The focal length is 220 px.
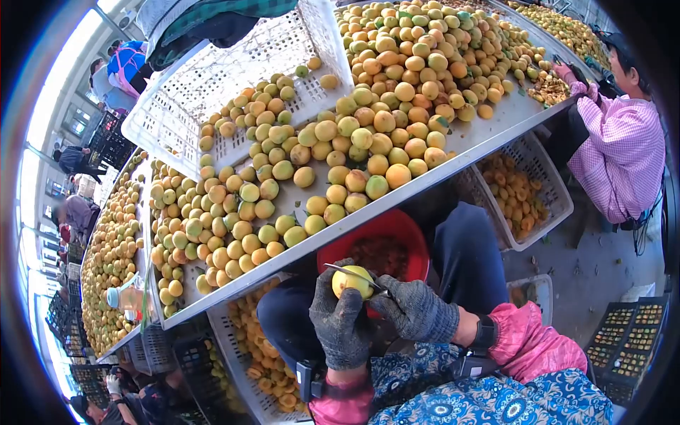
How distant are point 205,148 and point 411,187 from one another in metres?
0.63

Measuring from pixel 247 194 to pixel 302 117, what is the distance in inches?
10.06

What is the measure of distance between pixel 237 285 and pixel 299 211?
0.22m

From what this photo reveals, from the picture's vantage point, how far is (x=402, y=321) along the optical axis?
9.20 inches

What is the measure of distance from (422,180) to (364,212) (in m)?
0.12

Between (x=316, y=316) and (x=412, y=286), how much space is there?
0.12m

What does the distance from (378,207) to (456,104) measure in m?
0.33

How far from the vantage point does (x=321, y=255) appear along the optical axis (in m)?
0.60

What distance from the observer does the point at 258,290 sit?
0.67 metres

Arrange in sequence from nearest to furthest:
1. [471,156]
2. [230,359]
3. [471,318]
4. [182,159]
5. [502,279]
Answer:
[471,318] → [502,279] → [471,156] → [182,159] → [230,359]

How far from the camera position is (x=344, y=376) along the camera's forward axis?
9.74 inches

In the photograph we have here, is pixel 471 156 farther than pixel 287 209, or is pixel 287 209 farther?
pixel 287 209

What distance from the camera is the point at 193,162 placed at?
519 mm

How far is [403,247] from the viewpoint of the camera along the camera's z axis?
75.4cm

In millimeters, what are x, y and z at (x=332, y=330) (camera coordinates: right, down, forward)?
(-18, 119, 229)

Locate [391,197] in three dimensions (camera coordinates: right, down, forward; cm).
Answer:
(7.9, -5.3, 39.1)

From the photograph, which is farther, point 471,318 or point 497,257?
point 497,257

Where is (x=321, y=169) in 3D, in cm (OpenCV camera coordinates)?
(-6.3, -13.7, 50.9)

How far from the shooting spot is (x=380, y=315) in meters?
0.24

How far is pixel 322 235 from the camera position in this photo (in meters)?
0.40

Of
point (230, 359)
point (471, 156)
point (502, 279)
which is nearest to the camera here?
point (502, 279)

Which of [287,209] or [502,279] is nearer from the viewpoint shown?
[502,279]

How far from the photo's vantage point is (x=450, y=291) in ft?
1.14
